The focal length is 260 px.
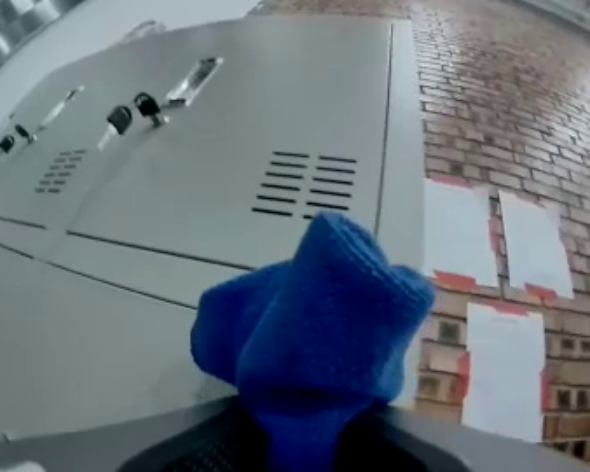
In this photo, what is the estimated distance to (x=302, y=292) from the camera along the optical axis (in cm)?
7.2

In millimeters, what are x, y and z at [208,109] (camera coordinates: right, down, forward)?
(-88, -131, 255)

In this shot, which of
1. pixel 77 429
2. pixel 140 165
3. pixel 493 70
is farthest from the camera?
pixel 493 70

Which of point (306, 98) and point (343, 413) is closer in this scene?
point (343, 413)

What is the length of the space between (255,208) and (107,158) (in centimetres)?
18.9

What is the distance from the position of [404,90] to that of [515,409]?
0.646m

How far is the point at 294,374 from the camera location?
2.77 inches

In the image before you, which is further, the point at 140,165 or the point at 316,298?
the point at 140,165

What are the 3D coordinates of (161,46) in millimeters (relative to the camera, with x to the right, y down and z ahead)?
(-234, -339, 393)

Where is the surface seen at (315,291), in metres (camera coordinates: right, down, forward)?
(0.005, 0.015, 0.070)

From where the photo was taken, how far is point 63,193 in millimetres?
227

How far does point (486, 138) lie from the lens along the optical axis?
31.51 inches

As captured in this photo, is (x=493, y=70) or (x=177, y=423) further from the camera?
(x=493, y=70)

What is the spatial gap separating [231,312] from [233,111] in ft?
0.706

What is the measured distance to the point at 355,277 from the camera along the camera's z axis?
0.215ft

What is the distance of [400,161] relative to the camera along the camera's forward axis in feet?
0.630

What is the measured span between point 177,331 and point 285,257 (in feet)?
0.260

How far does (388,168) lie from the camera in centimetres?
18.9

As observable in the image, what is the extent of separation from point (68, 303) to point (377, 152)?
0.265 m

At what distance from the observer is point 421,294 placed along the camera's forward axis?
0.063 meters

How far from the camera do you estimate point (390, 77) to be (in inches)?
10.00

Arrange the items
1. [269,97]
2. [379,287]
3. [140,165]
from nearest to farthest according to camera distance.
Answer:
1. [379,287]
2. [140,165]
3. [269,97]

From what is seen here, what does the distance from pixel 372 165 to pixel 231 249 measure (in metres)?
0.119
